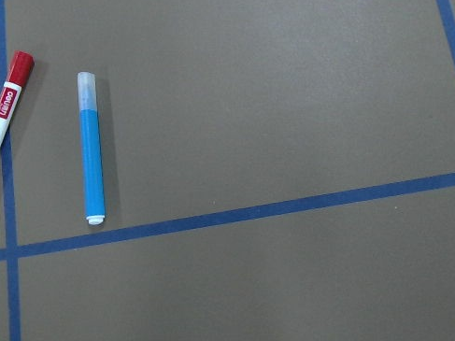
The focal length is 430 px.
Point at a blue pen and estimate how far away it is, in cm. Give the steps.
Position in the image: (87, 89)
Edge pixels: (85, 72), (96, 224)
Apparent size = √((96 - 85)² + (224 - 72)²) = 152 px
Physical size ≈ 13.5 cm
Depth = focal length × physical size / apparent size = 430 × 13.5 / 152 = 38.2 cm
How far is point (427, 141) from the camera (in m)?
0.34
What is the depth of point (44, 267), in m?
0.36
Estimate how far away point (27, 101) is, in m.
0.40
